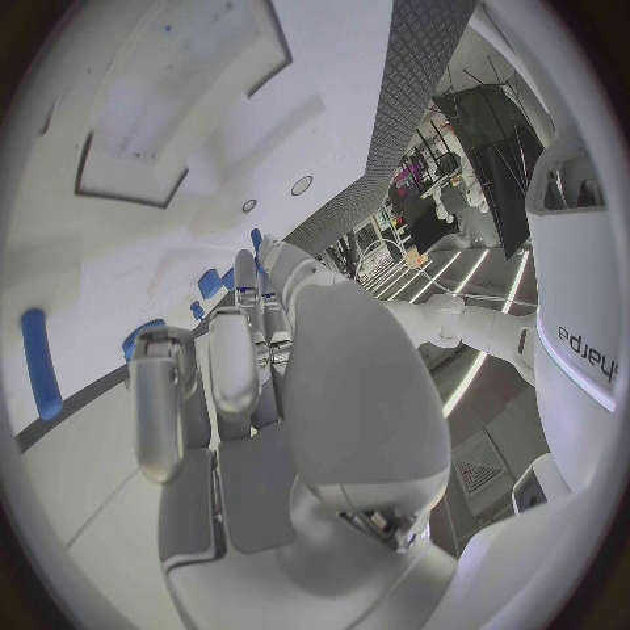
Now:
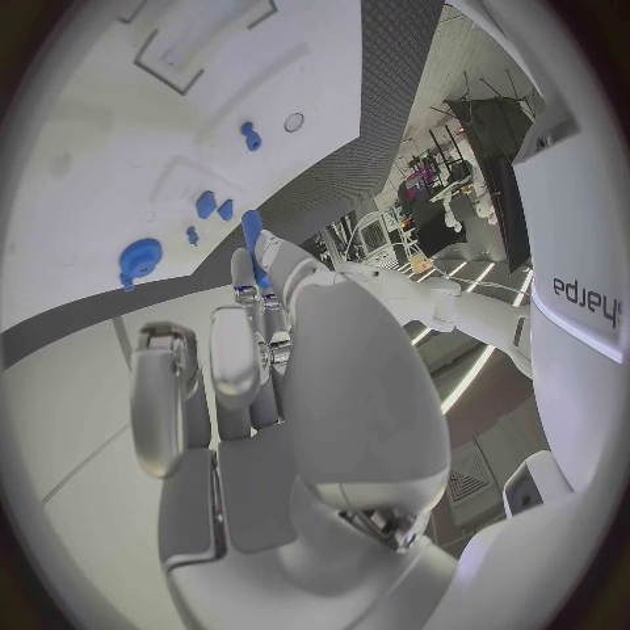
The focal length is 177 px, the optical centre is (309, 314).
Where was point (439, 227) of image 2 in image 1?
[431, 221]
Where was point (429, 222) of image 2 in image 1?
[421, 217]
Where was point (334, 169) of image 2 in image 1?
[336, 207]
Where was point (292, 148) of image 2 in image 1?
[297, 206]
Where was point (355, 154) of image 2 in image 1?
[357, 188]
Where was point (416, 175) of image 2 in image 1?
[405, 173]
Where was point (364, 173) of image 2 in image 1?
[364, 200]
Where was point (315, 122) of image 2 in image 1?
[323, 177]
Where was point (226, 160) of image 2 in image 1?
[227, 239]
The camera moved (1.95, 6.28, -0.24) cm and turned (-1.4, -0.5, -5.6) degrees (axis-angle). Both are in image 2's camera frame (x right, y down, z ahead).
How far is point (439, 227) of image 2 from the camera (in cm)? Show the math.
Same point in image 1: (431, 221)
Lens distortion: too large to triangulate
Depth by eye: about 233.6 cm
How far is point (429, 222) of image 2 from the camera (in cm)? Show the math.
Same point in image 1: (421, 217)
Lens distortion: too large to triangulate
Depth by eye: about 232.4 cm
